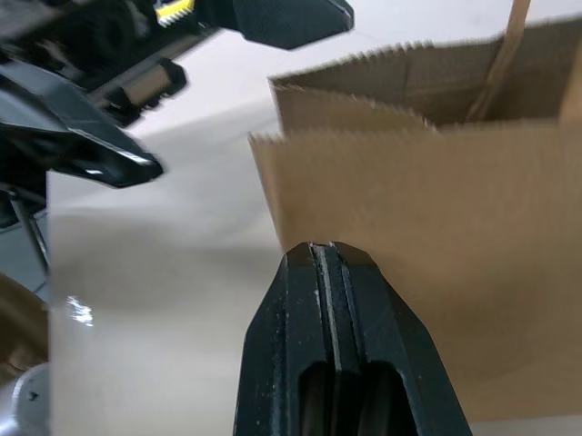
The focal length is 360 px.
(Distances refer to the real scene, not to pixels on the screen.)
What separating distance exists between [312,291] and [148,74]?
109mm

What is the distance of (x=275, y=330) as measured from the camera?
0.064 metres

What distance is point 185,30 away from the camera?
147 millimetres

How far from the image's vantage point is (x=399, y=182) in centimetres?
8.6

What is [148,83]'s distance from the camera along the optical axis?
134 millimetres

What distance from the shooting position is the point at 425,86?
12.8 centimetres

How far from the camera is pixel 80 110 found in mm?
91

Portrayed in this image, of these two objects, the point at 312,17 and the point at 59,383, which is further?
the point at 59,383

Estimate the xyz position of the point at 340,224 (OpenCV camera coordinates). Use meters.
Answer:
(0.014, 0.002, 0.092)

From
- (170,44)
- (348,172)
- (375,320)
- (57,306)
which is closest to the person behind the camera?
(375,320)

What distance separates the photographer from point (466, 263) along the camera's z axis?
0.302 ft

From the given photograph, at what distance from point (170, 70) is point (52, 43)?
41 millimetres

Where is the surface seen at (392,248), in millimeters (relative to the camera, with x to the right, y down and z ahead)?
(27, 7, 91)

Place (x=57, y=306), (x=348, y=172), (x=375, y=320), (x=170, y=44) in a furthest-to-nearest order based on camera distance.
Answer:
(x=57, y=306)
(x=170, y=44)
(x=348, y=172)
(x=375, y=320)

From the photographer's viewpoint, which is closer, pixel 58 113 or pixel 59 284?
pixel 58 113

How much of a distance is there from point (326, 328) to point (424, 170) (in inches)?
1.75

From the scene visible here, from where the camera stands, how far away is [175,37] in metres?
0.144

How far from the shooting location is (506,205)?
0.083 metres

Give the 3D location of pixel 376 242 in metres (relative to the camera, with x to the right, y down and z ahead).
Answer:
(0.023, 0.006, 0.090)

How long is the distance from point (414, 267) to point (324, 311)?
3.7 cm

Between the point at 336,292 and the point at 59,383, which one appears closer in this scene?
the point at 336,292

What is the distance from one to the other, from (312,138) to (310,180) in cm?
1.1
